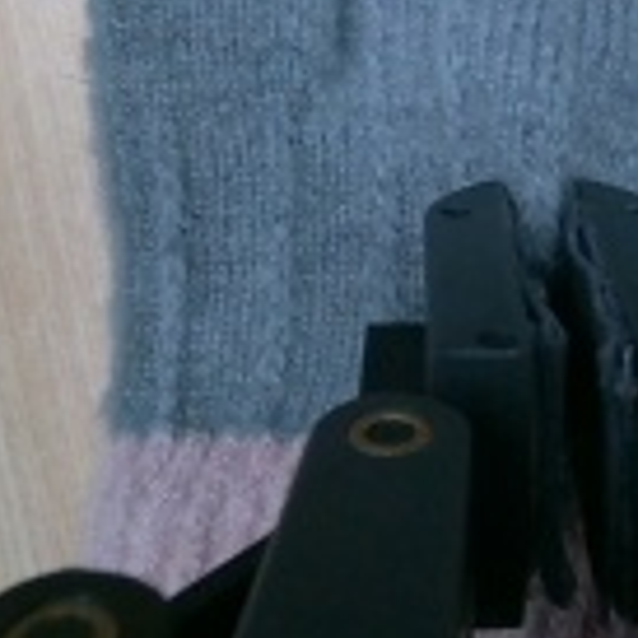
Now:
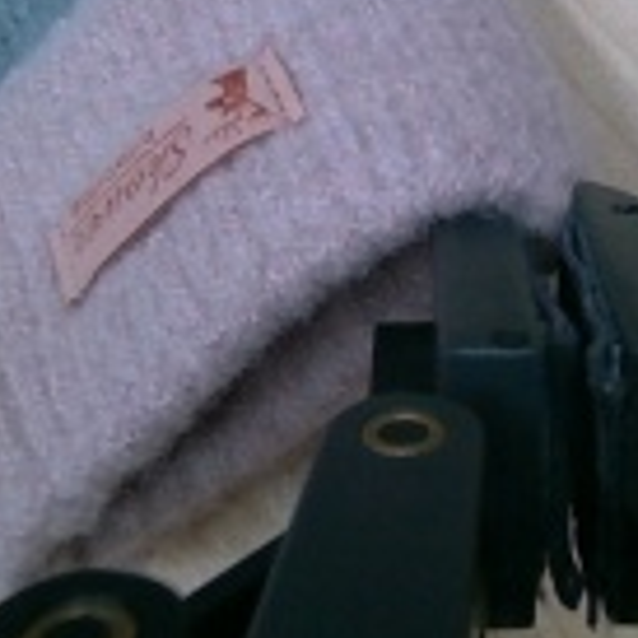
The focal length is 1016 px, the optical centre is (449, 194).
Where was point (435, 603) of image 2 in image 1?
on the gripper
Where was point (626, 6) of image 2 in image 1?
out of view
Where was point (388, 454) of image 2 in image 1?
on the gripper
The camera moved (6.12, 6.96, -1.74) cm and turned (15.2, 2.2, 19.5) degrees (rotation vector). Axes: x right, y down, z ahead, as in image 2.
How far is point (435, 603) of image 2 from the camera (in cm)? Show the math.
In image 1: it moves with the camera, so can't triangulate
Depth by eye ~ 5.3 cm
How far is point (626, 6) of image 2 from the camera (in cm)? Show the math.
In image 1: out of view, so can't triangulate
Depth by eye ~ 14.3 cm
